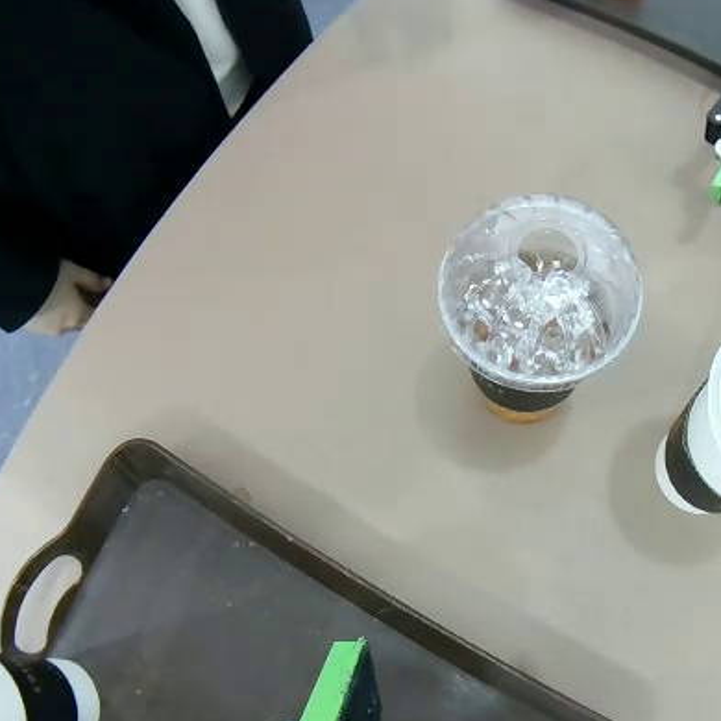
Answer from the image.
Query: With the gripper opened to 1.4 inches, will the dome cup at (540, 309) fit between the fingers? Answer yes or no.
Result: no
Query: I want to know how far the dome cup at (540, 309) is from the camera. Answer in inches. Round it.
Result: 10 inches
